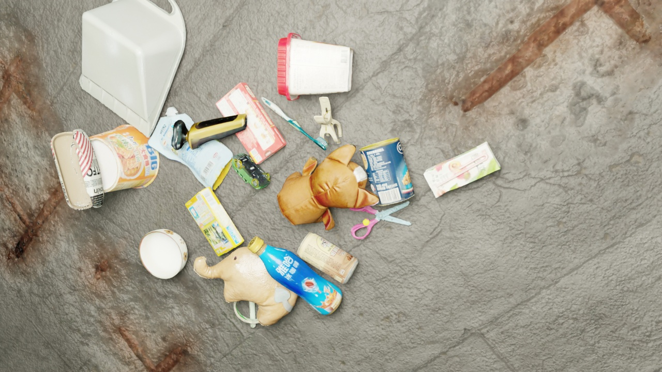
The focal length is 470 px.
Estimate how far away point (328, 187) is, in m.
0.831
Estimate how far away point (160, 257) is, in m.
1.054
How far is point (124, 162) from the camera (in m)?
0.989
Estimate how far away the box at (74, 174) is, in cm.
96.4
